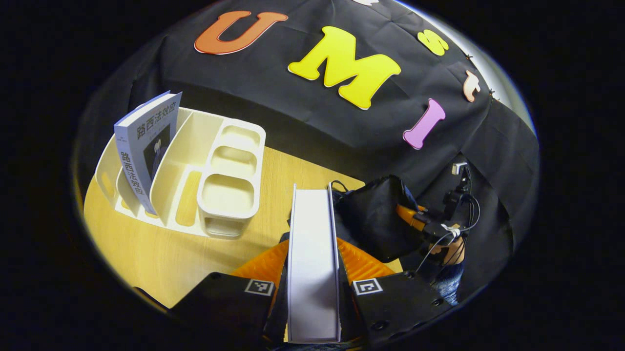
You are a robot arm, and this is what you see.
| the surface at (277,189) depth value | 48.0 cm |
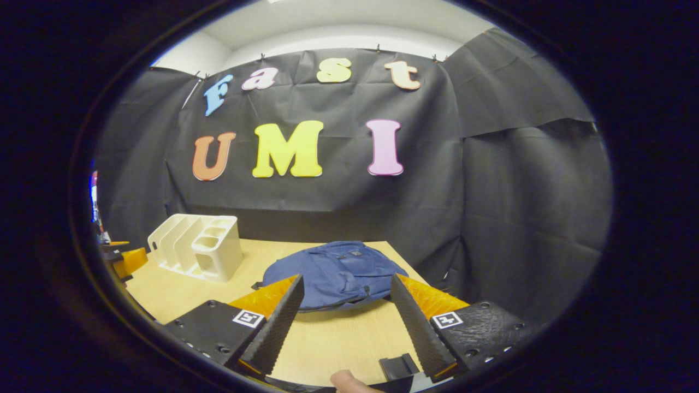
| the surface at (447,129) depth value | 67.4 cm |
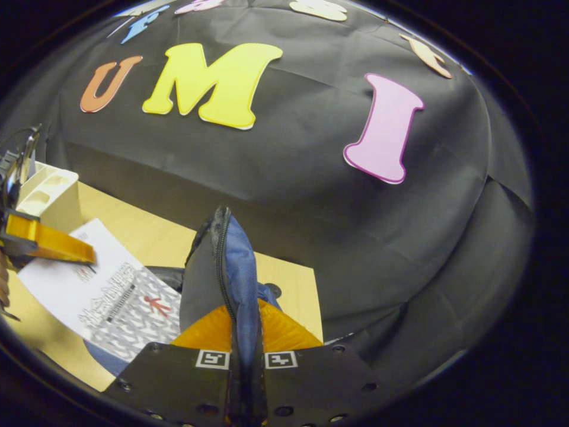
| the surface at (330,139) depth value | 39.4 cm |
